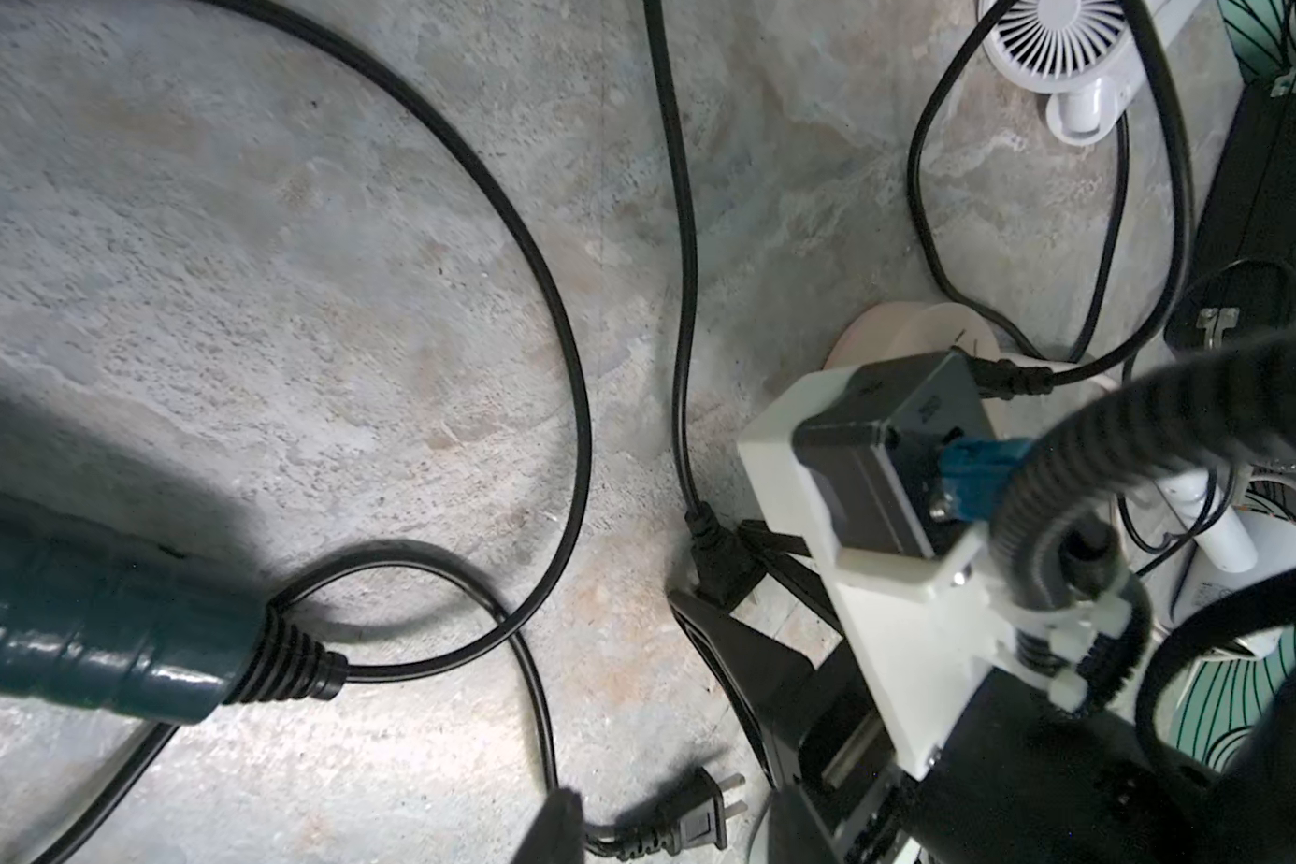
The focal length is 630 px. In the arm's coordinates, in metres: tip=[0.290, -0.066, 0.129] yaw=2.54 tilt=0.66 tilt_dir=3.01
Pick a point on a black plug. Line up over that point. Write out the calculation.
Black plug: pixel (727, 565)
Spot straight below the gripper: (454, 568)
Gap right in the image ≈ 0.100 m
Gap up in the image ≈ -0.017 m
Image right, in the arm's axes = (cos(yaw), sin(yaw)) = (cos(2.54), sin(2.54)) = (-0.824, 0.566)
Image up, in the arm's axes = (-sin(yaw), cos(yaw)) = (-0.566, -0.824)
Move = gap right · image right + gap up · image up = 0.100 · (-0.824, 0.566) + (-0.017) · (-0.566, -0.824) = (-0.073, 0.071) m
New position = tip + move = (0.290, -0.066) + (-0.073, 0.071) = (0.217, 0.005) m
Distance to move = √((-0.073)² + 0.071²) = 0.102 m
Lined up to begin with (within 0.02 m)? 0.102 ≥ 0.02, so no
